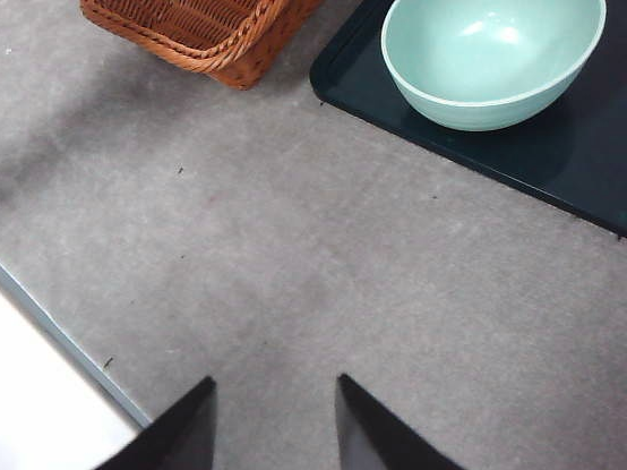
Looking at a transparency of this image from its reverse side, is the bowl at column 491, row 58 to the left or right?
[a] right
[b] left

[b] left

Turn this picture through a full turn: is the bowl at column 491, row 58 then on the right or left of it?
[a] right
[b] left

[a] right

